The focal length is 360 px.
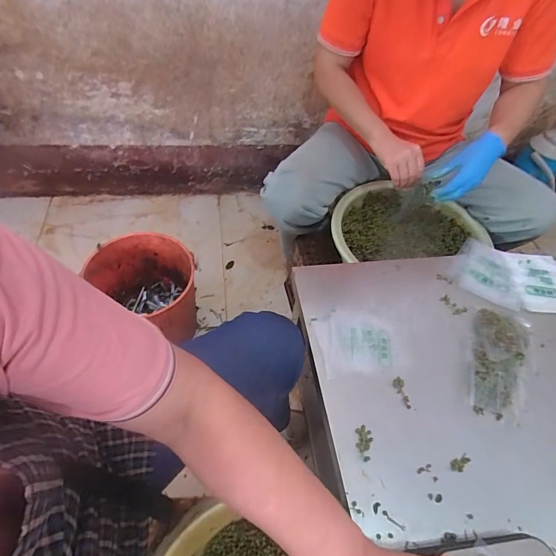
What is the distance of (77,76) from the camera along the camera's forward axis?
1039 millimetres

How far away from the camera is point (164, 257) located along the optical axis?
1004 mm

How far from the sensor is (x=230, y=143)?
1362 millimetres

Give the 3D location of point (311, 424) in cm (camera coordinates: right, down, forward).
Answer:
(7.1, 31.4, 78.4)

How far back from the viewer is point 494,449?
526 millimetres

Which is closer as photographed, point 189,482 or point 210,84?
point 189,482

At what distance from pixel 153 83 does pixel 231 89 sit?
240 millimetres

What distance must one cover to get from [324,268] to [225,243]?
71.8cm

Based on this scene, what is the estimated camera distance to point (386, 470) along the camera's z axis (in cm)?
49.2

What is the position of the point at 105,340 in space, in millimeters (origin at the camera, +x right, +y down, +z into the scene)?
(-119, 43, 252)

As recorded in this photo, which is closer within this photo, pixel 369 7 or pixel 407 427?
pixel 407 427

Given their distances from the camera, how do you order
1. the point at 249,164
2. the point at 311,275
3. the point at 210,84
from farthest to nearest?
1. the point at 249,164
2. the point at 210,84
3. the point at 311,275

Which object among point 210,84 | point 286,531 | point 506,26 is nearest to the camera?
point 286,531

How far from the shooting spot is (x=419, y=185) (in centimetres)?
86.5

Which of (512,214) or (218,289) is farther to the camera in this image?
(218,289)

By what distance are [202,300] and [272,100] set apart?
725 millimetres

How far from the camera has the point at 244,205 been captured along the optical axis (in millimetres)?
1479

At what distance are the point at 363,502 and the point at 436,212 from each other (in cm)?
79.4

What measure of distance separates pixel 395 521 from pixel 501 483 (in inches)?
6.61

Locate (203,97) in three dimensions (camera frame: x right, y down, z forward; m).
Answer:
(-0.238, -0.577, 1.169)

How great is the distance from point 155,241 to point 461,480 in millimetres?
834

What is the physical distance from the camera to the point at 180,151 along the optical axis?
1.336 meters

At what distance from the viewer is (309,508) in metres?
0.341
